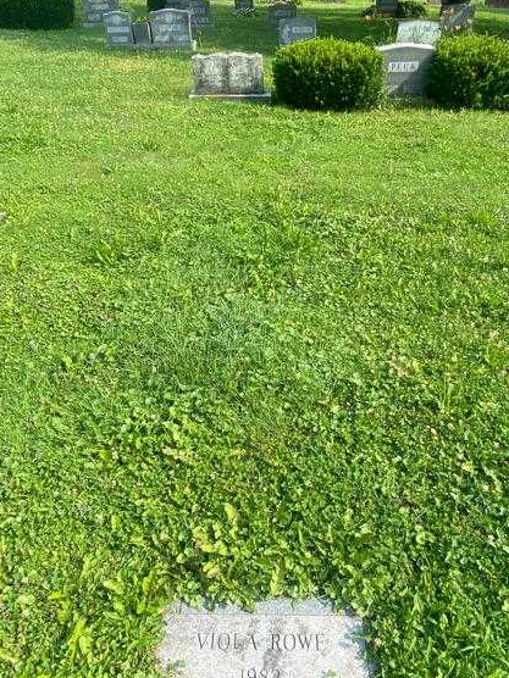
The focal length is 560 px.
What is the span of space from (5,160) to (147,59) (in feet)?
27.7

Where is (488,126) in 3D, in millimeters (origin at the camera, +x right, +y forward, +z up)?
(3869, 9082, 3501)

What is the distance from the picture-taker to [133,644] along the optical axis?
244 cm

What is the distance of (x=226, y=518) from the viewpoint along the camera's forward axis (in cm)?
292

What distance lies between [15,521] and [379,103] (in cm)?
978

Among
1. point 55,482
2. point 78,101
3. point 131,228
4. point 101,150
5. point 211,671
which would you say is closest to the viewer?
point 211,671

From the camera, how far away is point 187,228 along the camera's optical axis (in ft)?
18.7

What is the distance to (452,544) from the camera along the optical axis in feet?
8.99

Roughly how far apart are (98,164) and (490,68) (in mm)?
7149

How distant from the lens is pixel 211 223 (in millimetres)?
5795

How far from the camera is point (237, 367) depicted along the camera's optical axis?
152 inches

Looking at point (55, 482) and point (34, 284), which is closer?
point (55, 482)

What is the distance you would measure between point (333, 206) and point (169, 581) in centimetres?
447

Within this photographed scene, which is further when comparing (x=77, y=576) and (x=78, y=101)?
(x=78, y=101)

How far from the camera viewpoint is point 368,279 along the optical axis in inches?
189

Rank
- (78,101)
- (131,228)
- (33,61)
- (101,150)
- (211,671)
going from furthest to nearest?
(33,61) → (78,101) → (101,150) → (131,228) → (211,671)

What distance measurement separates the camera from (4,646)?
2.45 m

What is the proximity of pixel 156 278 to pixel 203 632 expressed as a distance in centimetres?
308

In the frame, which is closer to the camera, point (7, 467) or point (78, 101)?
point (7, 467)

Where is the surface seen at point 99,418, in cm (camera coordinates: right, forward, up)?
(-97, 352, -50)

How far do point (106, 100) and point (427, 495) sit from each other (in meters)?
9.83

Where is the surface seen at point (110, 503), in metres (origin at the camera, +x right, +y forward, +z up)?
(-0.77, 3.03, -0.89)

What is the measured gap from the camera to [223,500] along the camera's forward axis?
3003 mm
